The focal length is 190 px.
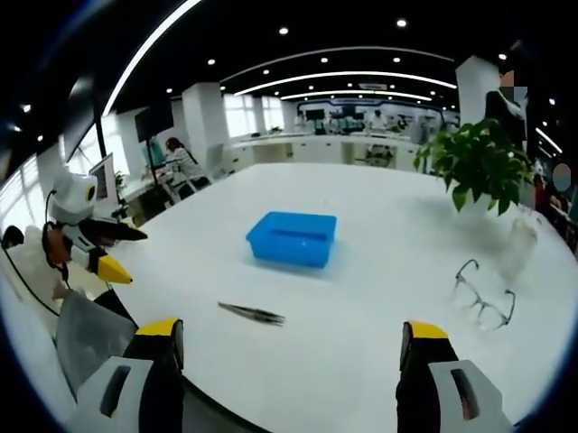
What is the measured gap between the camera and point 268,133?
530.7cm

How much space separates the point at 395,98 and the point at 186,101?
5.69 meters

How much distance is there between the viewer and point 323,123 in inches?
191.53

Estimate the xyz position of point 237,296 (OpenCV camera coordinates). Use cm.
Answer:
(-9.3, 11.3, 31.2)

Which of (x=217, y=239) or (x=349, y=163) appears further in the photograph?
(x=349, y=163)

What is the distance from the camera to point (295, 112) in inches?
216.35

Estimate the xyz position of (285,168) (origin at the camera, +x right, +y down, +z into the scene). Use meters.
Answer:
(-0.032, -0.365, 1.061)

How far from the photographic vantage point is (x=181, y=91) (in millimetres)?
3036

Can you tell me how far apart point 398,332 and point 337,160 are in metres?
2.66

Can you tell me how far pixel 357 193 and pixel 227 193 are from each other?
541mm

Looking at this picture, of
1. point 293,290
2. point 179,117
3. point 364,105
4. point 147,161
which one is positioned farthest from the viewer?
point 364,105

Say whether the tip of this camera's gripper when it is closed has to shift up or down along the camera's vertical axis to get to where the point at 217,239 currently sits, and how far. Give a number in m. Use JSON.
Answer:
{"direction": "up", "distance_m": 0.041}

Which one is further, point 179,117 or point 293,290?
point 179,117

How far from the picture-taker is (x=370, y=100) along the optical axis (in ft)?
14.60

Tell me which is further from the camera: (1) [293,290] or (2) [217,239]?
(2) [217,239]

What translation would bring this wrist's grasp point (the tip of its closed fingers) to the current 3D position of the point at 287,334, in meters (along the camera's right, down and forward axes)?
(-0.009, 0.084, 0.118)

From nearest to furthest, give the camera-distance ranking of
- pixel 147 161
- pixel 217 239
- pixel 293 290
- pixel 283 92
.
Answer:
pixel 293 290 < pixel 217 239 < pixel 147 161 < pixel 283 92

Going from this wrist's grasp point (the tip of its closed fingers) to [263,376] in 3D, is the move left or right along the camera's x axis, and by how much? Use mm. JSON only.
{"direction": "left", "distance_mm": 40}

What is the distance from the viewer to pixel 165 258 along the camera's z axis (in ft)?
1.40

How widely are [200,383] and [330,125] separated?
585.2cm

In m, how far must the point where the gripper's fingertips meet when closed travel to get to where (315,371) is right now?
0.13

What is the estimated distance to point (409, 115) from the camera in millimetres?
4184

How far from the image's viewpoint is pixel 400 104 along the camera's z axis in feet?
13.47

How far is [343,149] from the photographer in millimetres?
2544

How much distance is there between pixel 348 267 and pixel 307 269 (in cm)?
7.7

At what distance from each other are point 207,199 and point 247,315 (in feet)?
2.08

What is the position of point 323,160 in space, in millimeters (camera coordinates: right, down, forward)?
(474, -1048, 2638)
